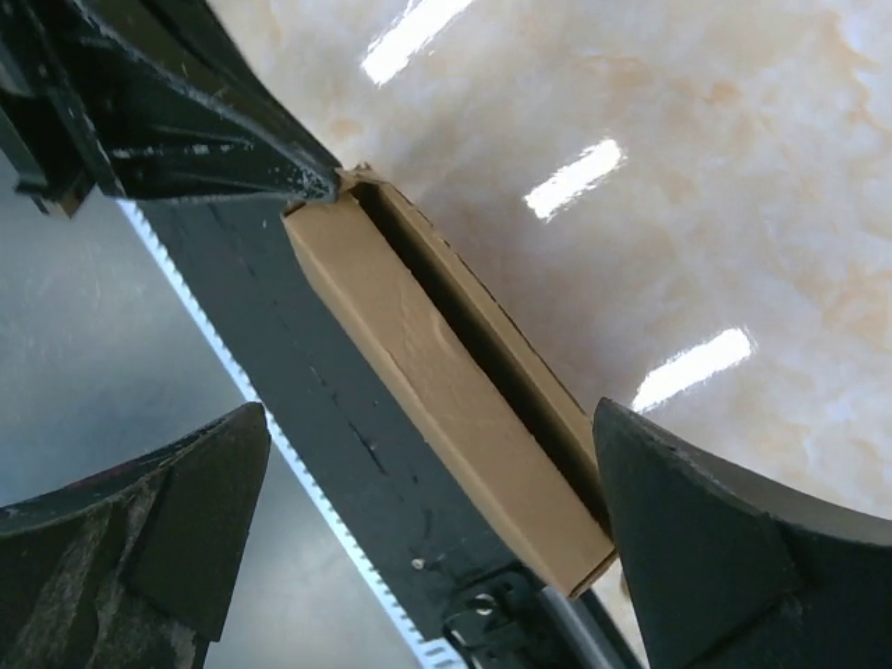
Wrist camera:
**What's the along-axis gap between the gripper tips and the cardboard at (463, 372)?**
Close to 5.3 centimetres.

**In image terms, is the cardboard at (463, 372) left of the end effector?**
no

